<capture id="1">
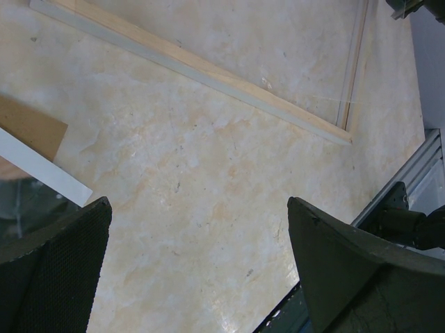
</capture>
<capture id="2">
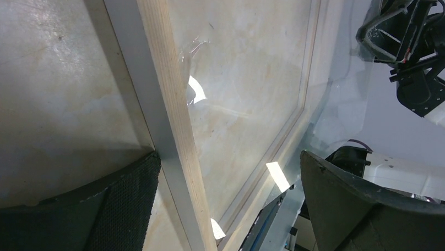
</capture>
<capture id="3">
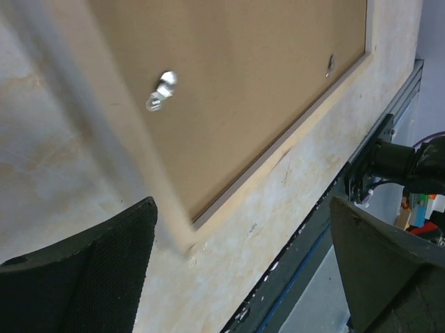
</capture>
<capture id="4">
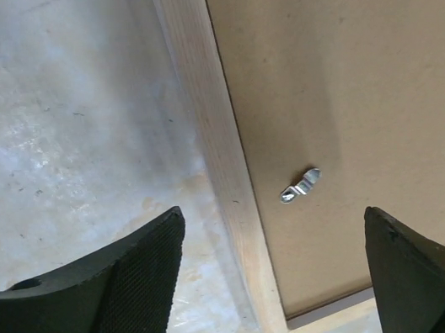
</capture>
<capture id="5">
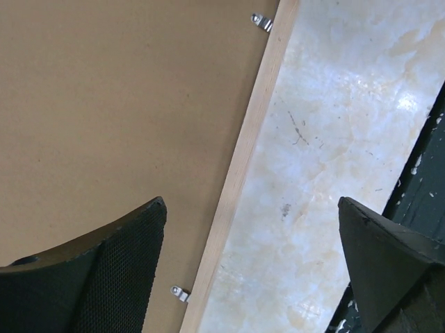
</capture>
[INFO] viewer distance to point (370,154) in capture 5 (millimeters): 240
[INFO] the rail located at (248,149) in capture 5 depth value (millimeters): 250
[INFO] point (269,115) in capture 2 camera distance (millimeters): 323
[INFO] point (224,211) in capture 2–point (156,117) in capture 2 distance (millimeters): 193
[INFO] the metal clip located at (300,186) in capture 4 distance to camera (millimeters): 179
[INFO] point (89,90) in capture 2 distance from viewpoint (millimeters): 104
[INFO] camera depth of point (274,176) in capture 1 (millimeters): 396
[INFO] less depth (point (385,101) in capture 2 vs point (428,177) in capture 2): point (428,177) in capture 2
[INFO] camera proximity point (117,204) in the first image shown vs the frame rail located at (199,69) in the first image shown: point (117,204) in the first image shown
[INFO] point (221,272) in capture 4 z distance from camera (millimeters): 198
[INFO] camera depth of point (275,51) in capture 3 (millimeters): 232
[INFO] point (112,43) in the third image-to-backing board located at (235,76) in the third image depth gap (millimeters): 64
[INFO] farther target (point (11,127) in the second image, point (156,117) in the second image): point (156,117) in the second image
